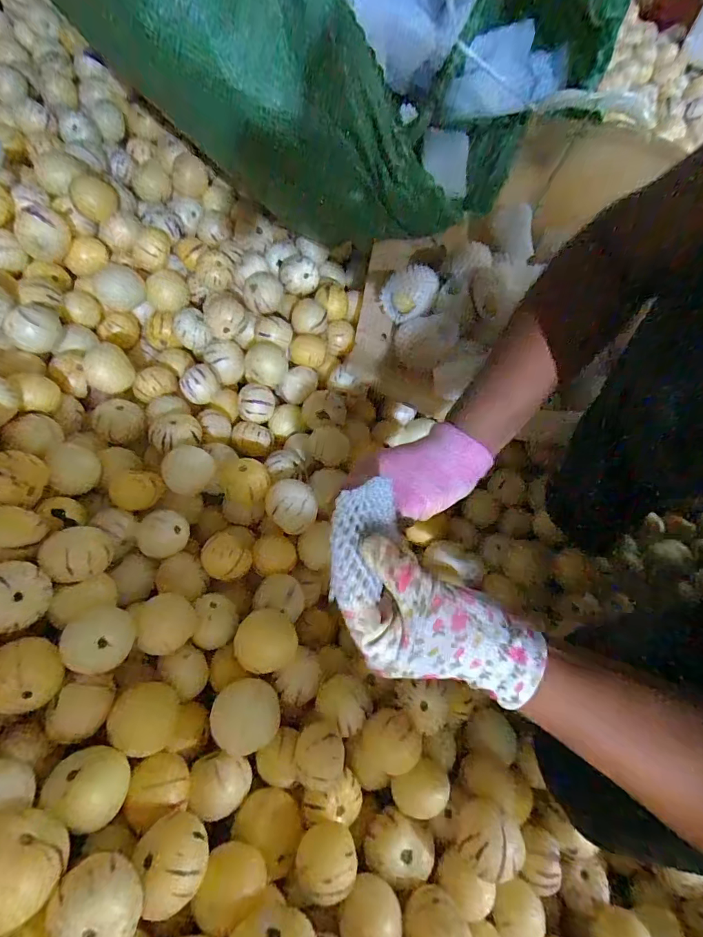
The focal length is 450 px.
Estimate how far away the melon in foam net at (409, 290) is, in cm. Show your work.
Edges: (409, 265), (409, 320)
True span ≈ 7.0 cm
Span in the image = 320 - 265 = 55 px
Depth = focal length · true span / span in the image = 450 · 7.0 / 55 = 57.3 cm
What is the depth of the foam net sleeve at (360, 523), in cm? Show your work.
Edges: (365, 482), (362, 609)
True span ≈ 8.2 cm
Span in the image = √((365 - 362)² + (609 - 482)²) = 127 px
Depth = focal length · true span / span in the image = 450 · 8.2 / 127 = 29.1 cm
